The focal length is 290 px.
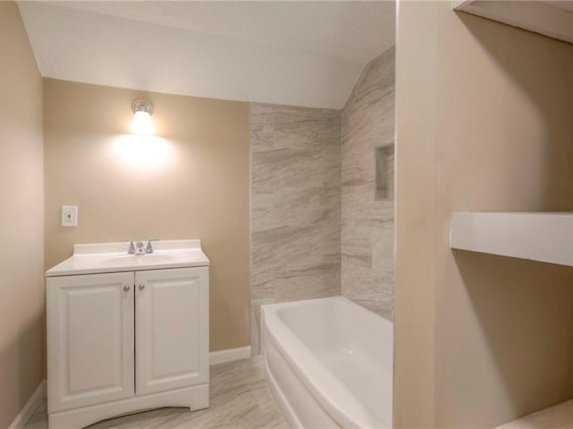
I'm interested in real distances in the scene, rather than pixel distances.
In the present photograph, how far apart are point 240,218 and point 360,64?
5.03 ft

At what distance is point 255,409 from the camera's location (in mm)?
1761

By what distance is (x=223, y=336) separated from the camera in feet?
7.50

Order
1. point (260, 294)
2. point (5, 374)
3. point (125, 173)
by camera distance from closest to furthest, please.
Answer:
point (5, 374) < point (125, 173) < point (260, 294)

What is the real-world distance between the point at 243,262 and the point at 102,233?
1058mm

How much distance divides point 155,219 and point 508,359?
2102 mm

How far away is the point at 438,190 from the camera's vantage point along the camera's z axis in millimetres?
513

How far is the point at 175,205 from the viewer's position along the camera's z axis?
2155 mm

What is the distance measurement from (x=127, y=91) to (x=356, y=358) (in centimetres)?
259

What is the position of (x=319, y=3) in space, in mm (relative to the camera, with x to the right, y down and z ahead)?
(180, -1181, 1605)

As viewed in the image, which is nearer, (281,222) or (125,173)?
(125,173)

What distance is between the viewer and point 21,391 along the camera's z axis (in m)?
1.54

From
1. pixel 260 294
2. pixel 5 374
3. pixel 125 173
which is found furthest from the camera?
pixel 260 294

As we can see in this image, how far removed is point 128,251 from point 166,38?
1.45 meters

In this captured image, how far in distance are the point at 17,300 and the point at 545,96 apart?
7.50ft

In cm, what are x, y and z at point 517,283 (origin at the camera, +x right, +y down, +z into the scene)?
(44, 13, 57)

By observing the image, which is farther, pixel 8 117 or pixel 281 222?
pixel 281 222

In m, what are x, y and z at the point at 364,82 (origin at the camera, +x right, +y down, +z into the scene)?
(0.60, -1.03, 2.26)

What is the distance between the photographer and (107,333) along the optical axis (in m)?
1.56

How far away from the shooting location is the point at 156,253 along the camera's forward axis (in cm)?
204

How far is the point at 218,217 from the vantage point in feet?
7.48

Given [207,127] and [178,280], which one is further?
[207,127]

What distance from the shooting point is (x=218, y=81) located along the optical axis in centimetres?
211
